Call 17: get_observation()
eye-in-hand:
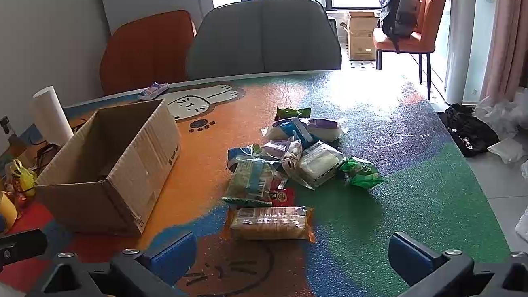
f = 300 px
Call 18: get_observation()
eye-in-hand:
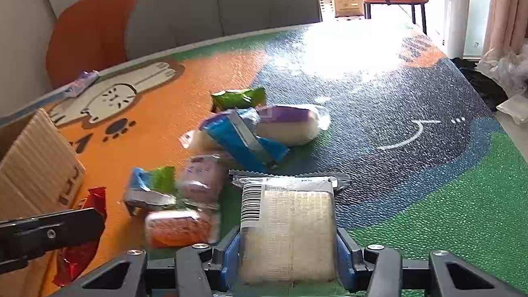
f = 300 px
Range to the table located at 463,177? About 8.8 inches
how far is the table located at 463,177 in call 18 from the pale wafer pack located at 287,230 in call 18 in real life About 6.9 inches
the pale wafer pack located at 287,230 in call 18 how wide About 1.6 inches
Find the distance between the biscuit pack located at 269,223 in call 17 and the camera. About 12.9 inches
